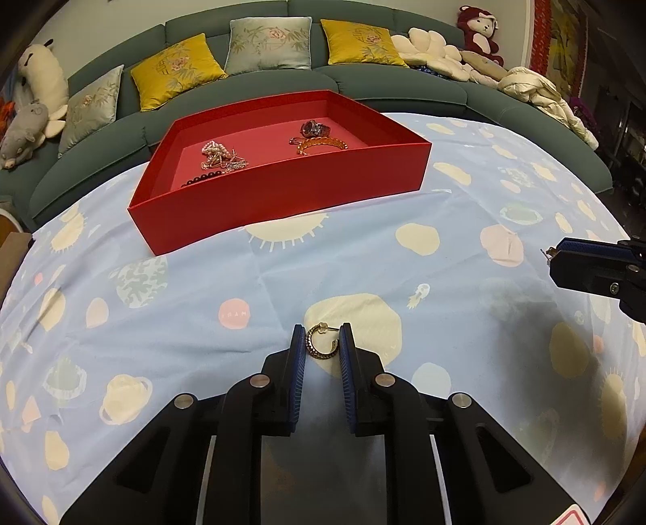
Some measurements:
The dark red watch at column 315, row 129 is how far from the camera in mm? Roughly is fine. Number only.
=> 281
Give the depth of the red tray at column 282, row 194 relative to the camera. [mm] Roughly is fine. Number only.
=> 169
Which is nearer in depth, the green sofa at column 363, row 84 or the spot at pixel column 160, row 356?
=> spot at pixel column 160, row 356
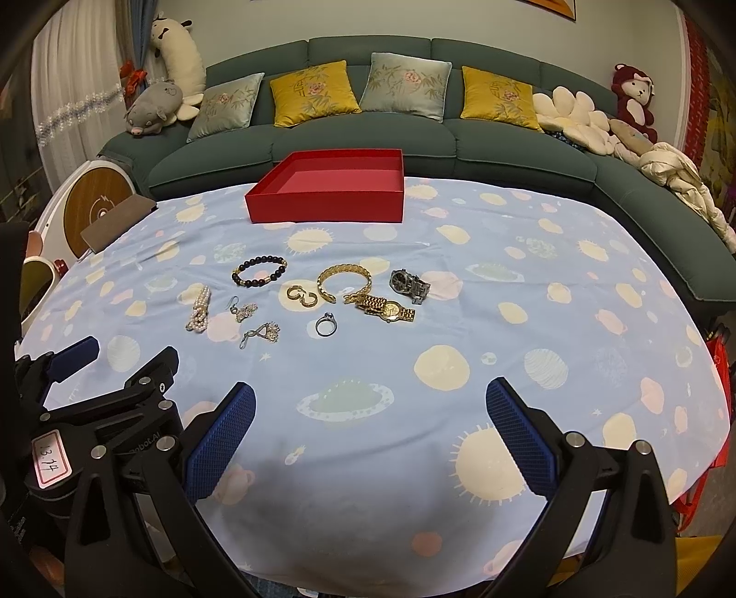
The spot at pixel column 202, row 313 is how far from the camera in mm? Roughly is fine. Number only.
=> 278
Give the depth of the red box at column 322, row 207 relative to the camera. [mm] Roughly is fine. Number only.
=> 393
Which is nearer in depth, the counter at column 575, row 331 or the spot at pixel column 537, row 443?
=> spot at pixel column 537, row 443
